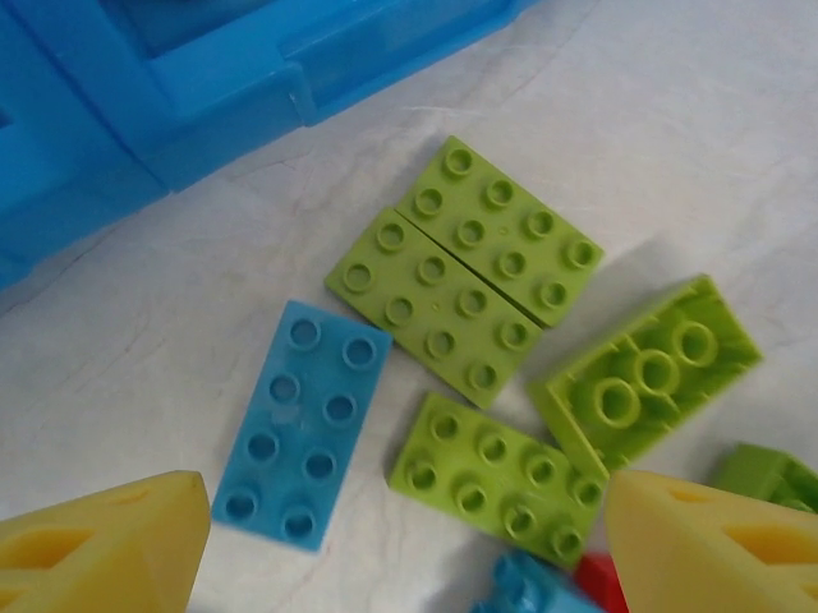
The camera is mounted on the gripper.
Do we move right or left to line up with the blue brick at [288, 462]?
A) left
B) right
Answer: A
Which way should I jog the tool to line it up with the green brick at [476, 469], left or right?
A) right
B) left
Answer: A
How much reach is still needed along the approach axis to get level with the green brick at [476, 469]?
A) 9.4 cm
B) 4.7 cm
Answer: B
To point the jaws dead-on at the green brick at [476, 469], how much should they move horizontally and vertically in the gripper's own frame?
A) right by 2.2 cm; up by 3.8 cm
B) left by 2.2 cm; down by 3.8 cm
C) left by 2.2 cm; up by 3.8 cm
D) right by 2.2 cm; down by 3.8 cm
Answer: D
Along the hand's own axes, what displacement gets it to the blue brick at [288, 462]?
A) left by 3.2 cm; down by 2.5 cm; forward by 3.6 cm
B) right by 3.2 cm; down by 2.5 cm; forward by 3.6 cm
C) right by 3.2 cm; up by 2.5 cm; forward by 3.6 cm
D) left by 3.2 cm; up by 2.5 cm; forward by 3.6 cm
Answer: A
